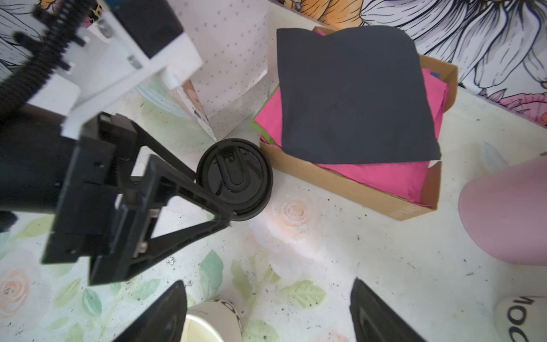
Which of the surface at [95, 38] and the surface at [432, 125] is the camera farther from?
The surface at [432, 125]
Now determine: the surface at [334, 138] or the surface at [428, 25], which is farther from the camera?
The surface at [428, 25]
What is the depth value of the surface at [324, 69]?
26.8 centimetres
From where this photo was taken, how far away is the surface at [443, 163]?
27.5 centimetres
